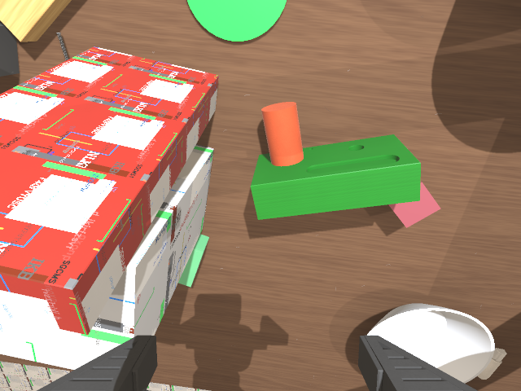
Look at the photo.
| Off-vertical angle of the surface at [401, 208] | 90° |
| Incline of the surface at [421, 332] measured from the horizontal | 0° |
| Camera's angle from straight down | 28° |
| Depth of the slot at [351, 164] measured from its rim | 0.4 cm |
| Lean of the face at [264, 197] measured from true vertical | 90° |
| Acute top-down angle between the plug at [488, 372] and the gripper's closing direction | 80° |
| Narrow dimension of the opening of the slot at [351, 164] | 2.0 cm |
